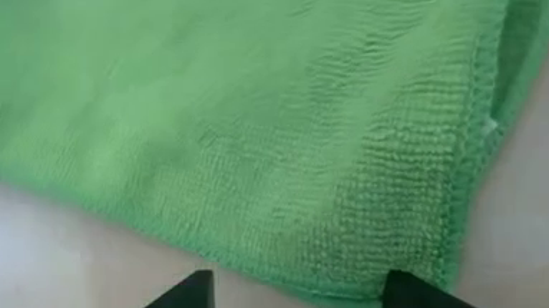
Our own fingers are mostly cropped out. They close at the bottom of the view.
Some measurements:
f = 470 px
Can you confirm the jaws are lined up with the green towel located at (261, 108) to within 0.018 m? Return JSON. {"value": false}
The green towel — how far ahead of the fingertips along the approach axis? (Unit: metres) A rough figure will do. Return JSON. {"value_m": 0.04}
